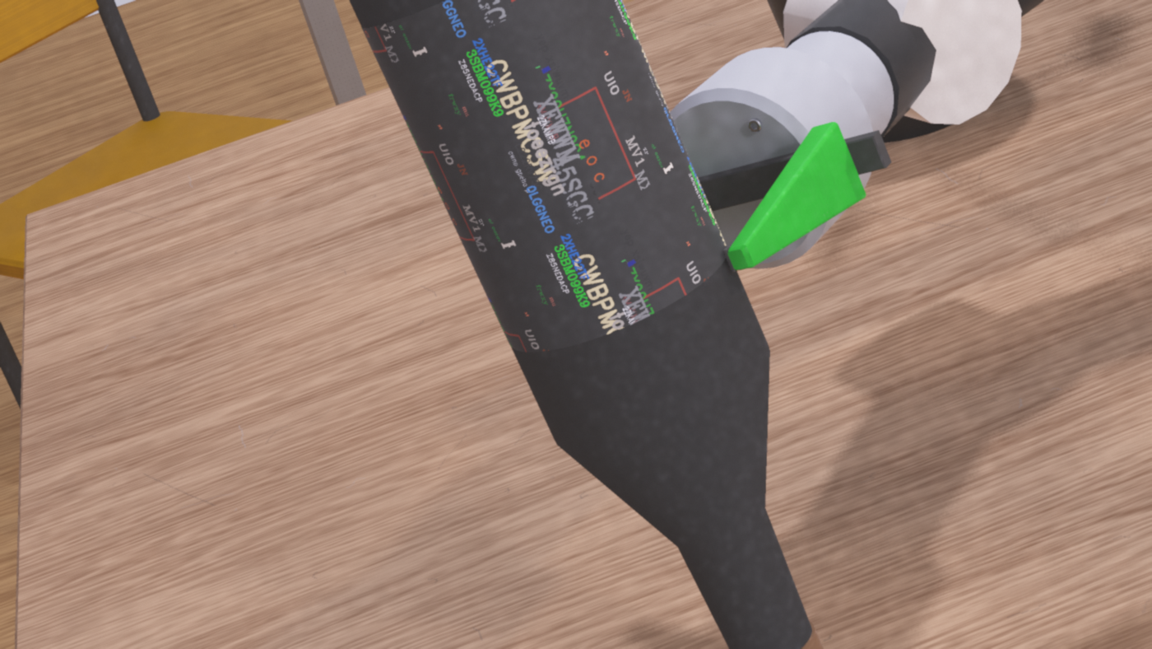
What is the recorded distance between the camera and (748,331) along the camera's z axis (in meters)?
0.601

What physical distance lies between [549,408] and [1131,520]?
0.233m

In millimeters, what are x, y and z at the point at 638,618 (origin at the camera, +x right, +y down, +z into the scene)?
(24, 111, 725)

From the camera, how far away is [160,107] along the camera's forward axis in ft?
14.776

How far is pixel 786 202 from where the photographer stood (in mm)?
613

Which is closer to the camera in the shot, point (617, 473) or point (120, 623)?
point (617, 473)

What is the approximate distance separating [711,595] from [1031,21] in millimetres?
600

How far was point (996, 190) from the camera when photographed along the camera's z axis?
949 millimetres

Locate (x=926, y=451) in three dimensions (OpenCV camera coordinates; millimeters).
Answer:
(140, 51, 769)

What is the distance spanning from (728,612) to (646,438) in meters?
0.080

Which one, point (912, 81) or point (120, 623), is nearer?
point (912, 81)

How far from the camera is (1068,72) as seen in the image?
1.047m

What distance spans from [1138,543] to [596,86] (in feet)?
0.891

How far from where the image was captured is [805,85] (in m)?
0.678

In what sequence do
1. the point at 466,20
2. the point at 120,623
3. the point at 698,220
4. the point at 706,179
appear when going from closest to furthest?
the point at 466,20
the point at 698,220
the point at 706,179
the point at 120,623

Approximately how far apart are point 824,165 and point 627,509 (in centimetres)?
21.3

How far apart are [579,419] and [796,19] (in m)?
0.281

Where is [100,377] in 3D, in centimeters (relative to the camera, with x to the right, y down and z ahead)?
(-25.8, 2.9, 104.3)

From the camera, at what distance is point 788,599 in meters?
0.636

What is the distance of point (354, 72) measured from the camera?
3517 millimetres

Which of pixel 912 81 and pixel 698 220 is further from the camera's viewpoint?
pixel 912 81

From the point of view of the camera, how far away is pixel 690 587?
0.733 metres

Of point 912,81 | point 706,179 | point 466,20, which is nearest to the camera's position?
point 466,20
